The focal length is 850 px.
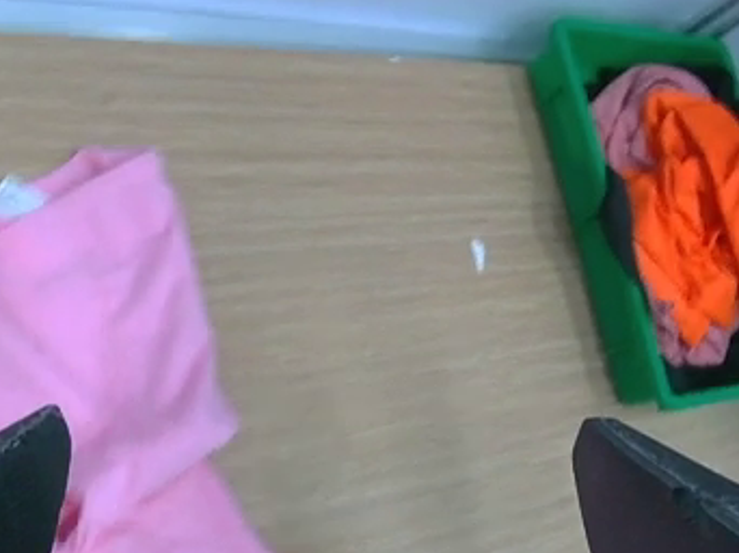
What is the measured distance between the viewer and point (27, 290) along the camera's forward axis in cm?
52.8

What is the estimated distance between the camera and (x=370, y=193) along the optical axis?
687 mm

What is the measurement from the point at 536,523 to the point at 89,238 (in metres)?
0.40

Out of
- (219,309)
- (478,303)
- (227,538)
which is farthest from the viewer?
(478,303)

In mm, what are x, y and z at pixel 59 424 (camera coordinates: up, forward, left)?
(-25, 143, 53)

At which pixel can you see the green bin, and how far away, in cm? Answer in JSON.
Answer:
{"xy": [573, 145], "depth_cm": 77.0}

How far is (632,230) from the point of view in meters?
0.72

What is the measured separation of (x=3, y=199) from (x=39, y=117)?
6.8 centimetres

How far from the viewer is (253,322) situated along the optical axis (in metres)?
0.60

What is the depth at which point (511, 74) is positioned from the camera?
0.81m

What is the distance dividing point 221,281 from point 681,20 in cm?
60.7

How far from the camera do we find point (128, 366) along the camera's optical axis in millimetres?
544

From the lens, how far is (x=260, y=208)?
2.079 ft

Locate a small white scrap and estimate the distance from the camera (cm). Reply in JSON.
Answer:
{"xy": [480, 253], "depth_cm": 72.1}

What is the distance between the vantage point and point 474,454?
653 millimetres

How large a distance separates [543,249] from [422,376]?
185 millimetres

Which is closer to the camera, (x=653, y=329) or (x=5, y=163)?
(x=5, y=163)

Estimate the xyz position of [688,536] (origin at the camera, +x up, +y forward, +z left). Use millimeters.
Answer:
(-32, 102, -39)

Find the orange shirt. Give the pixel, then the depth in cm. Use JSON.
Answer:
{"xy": [703, 221], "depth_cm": 78.1}

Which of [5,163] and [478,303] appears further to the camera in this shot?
[478,303]
